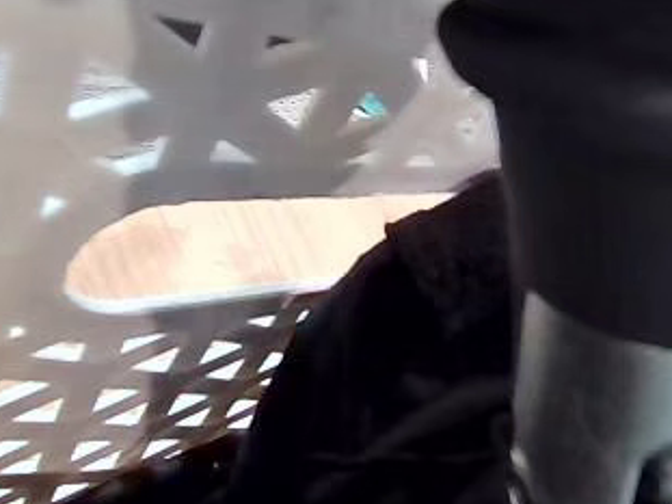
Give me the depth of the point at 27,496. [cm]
18 centimeters, roughly.
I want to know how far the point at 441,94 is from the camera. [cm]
It's about 11 centimeters away.
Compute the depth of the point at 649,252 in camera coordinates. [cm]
The point at 649,252 sits about 6 centimeters away.
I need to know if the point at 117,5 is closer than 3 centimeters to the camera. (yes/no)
No.
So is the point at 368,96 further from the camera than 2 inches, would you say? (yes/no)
Yes.
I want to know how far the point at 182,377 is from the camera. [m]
It's 0.16 meters away.
